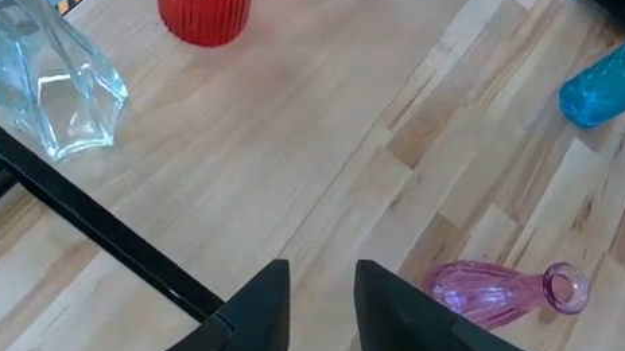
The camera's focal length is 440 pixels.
[request] If the robot picked up the pink vase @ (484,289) and carried it to the black metal bar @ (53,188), would that object end up farther from the camera or closer to it than where it started?
a) farther
b) closer
[reply] b
[request] Which horizontal direction does the pink vase take toward the black metal bar in this image, right or left?
a) left
b) right
[reply] a
[request] On screen, is the black metal bar positioned down or up compared with the pink vase?
a) up
b) down
[reply] a
